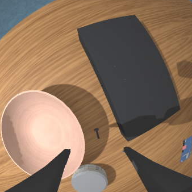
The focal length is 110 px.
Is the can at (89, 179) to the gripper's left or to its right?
left
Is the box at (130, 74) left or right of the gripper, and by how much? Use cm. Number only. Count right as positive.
6.0
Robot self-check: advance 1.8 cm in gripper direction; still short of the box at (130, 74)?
yes
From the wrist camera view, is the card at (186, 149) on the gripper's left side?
no
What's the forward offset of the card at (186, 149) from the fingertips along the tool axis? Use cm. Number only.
8.2
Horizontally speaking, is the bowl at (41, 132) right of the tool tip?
no
